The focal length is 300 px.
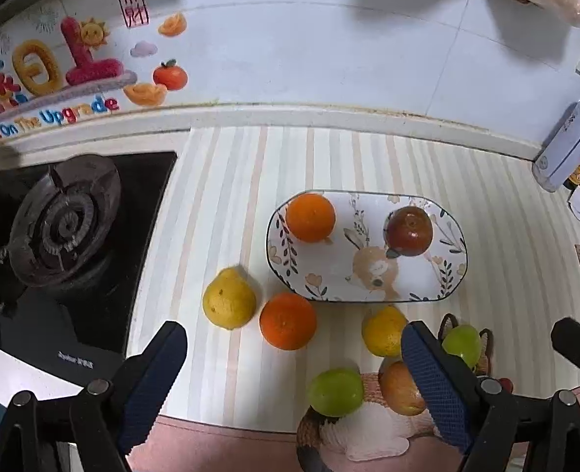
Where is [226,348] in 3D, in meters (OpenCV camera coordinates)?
(-0.078, 0.135, 0.343)

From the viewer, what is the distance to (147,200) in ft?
1.442

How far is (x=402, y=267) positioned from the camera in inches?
15.12

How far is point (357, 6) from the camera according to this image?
311mm

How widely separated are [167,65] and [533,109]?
0.662 m

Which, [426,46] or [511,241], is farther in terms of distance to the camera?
[511,241]

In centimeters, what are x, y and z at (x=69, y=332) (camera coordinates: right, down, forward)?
(-32.1, 13.8, 33.5)

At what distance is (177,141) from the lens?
50.3 centimetres

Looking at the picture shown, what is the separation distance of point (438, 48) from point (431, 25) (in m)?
0.043

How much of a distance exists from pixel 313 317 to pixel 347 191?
0.186m

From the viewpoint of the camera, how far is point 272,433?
294 millimetres

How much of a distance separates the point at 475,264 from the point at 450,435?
15.95 inches

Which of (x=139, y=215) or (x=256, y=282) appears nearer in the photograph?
(x=256, y=282)

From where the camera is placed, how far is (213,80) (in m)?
0.438

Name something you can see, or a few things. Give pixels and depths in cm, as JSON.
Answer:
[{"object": "oval rabbit-print plate", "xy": [447, 284], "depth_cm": 35.8}, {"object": "red apple", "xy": [408, 231], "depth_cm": 35.0}, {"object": "yellow citrus", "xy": [228, 305], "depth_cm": 31.2}, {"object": "gas stove", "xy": [59, 220], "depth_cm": 40.2}]

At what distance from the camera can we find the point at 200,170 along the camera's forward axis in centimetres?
46.9

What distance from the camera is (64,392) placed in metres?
0.296
